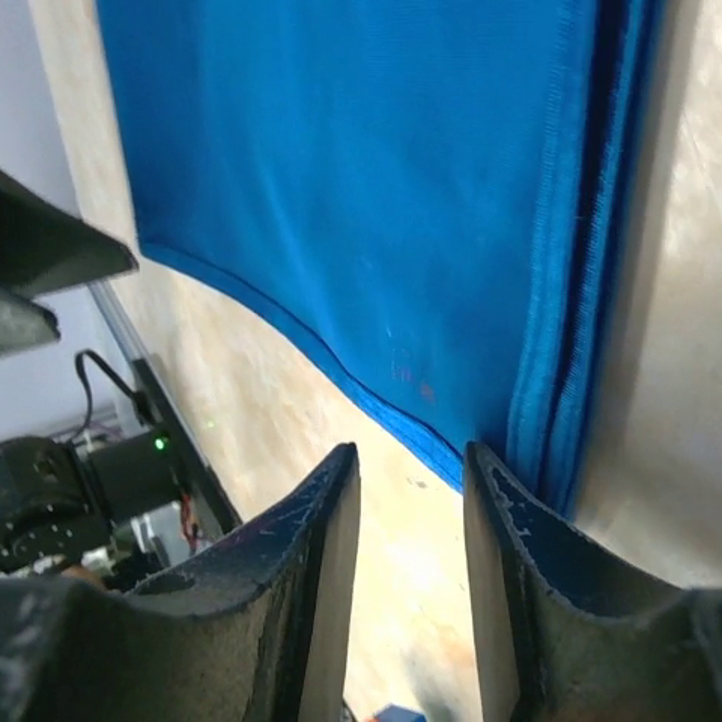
- range to the cloth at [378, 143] from gripper tips: 7.2 cm
